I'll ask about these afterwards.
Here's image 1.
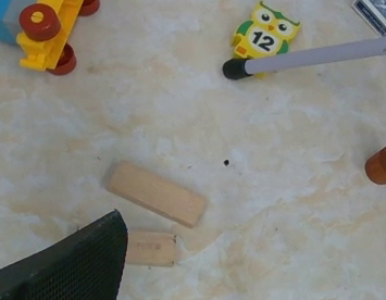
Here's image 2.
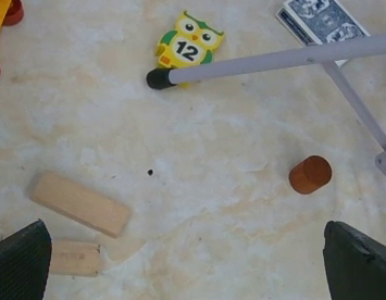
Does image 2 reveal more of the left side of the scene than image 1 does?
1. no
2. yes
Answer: 1
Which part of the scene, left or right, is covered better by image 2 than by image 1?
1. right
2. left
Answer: 1
